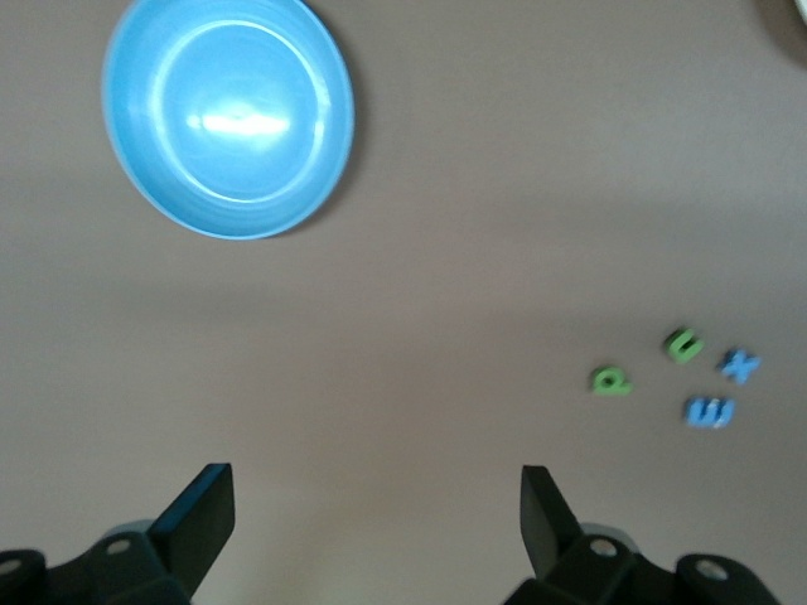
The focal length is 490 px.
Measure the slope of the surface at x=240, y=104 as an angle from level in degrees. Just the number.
0
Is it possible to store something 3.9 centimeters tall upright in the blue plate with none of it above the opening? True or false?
false
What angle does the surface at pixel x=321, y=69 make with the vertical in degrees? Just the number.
67
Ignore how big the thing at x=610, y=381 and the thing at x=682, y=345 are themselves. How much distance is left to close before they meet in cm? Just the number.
4.0
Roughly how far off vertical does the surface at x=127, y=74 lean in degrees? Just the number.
62
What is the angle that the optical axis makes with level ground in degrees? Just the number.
74
